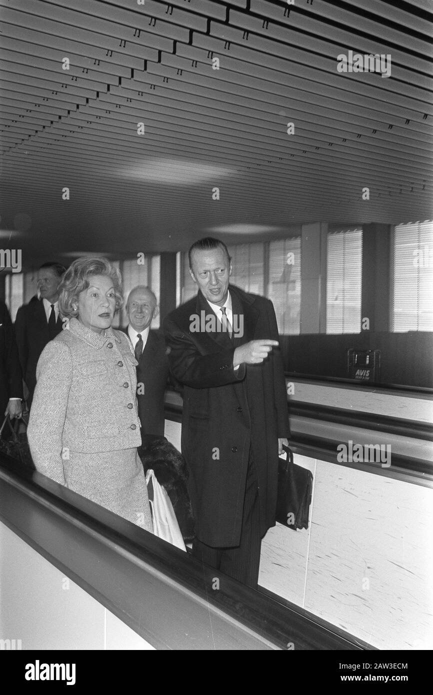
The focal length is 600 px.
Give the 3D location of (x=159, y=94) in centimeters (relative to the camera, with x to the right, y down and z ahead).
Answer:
(-52, -234, 553)

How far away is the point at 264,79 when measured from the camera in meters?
5.21

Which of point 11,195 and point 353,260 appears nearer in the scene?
point 11,195

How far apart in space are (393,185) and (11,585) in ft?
28.6

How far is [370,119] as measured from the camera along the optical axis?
6328 millimetres

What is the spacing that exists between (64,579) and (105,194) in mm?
8892

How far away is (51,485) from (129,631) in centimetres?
64

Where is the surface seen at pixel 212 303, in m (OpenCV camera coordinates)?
(-0.02, -0.18, 2.43)

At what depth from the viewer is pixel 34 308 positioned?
448cm

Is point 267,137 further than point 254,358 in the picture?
Yes

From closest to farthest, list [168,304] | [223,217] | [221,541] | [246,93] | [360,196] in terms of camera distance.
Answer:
[221,541], [246,93], [360,196], [223,217], [168,304]

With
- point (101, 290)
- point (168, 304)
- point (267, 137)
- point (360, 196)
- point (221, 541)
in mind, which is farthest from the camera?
point (168, 304)

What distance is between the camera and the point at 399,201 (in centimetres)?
1033

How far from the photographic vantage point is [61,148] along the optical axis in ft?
23.4

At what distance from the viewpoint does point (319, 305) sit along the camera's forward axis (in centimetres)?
1319

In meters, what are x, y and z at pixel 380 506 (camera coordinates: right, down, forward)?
(0.66, 0.64, 2.41)

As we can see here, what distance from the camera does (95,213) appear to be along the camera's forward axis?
11195mm

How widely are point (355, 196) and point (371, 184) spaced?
0.80 meters

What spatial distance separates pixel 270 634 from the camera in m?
1.06

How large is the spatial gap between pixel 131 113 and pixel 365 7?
9.02ft

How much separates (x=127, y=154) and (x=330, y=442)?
5853 mm

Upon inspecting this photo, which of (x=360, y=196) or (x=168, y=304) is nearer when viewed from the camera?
(x=360, y=196)

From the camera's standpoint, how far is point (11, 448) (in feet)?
8.42
